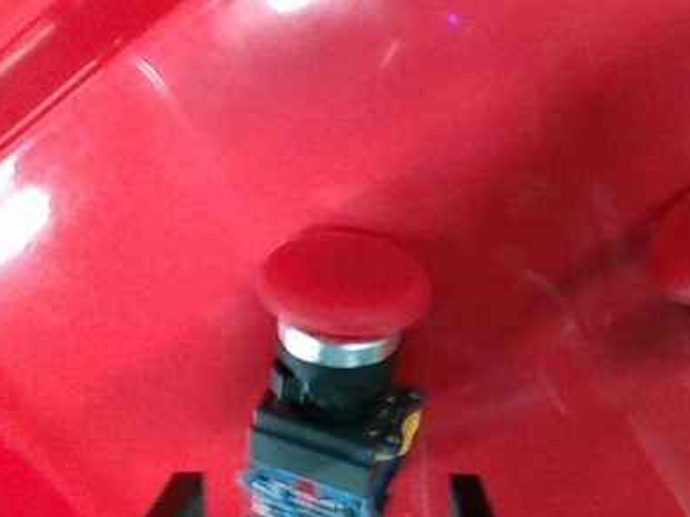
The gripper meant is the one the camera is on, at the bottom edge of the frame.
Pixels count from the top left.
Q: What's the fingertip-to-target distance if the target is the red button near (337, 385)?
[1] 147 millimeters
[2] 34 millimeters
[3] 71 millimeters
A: [2] 34 millimeters
